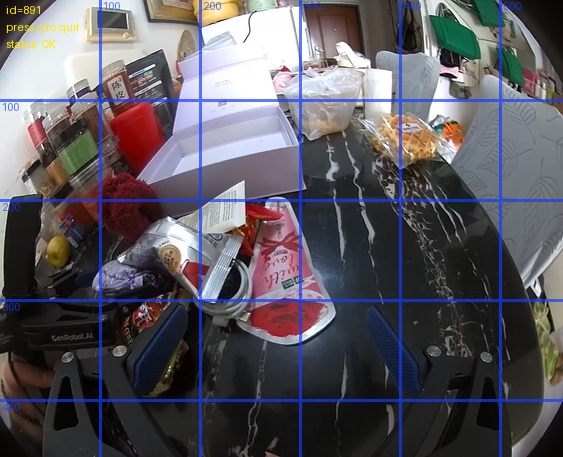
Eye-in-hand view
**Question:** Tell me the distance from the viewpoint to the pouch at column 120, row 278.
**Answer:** approximately 15.7 cm

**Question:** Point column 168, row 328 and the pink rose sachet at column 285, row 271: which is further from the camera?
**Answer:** the pink rose sachet at column 285, row 271

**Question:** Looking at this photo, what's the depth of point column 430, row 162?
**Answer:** approximately 26.4 cm

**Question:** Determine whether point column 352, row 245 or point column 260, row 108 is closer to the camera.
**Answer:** point column 352, row 245

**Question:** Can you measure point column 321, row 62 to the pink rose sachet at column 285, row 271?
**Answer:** approximately 90.1 cm

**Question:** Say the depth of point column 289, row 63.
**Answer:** approximately 81.5 cm

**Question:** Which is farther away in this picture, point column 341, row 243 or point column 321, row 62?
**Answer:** point column 321, row 62

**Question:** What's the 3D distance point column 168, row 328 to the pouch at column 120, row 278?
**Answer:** approximately 11.8 cm

